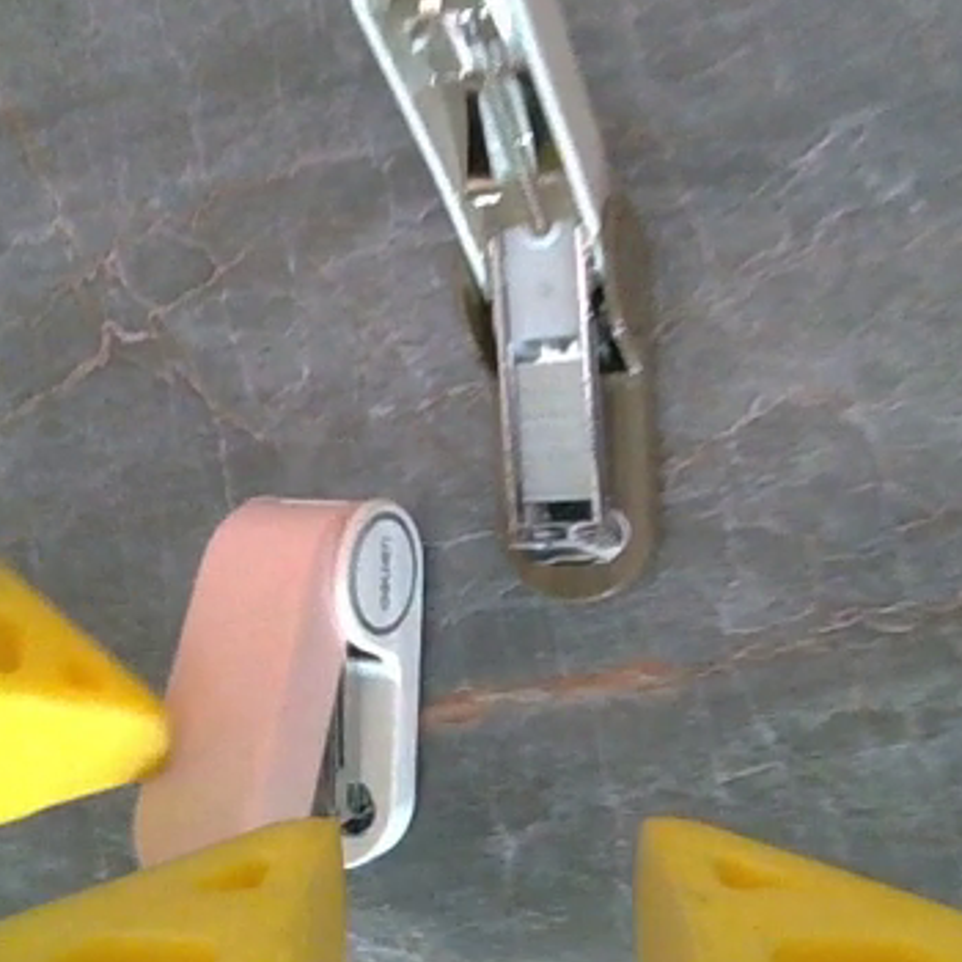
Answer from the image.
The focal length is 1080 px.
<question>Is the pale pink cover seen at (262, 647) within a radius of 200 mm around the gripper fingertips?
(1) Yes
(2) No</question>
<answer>1</answer>
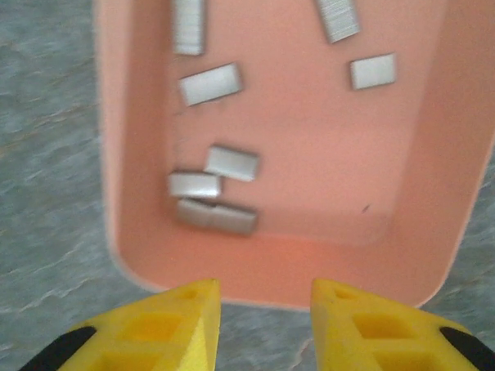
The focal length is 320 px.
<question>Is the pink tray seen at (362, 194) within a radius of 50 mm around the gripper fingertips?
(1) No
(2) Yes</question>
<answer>1</answer>
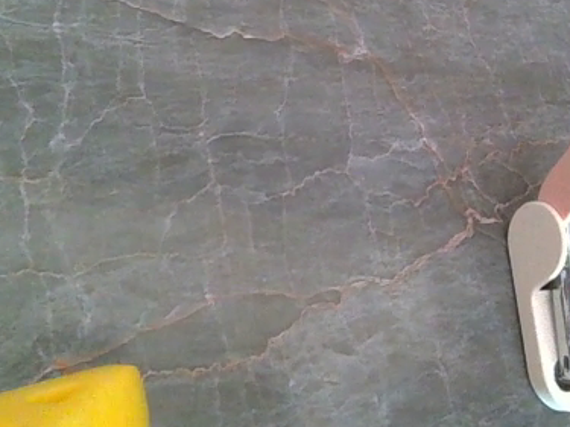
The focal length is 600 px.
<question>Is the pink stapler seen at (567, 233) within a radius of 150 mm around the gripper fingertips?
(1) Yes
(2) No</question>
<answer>1</answer>
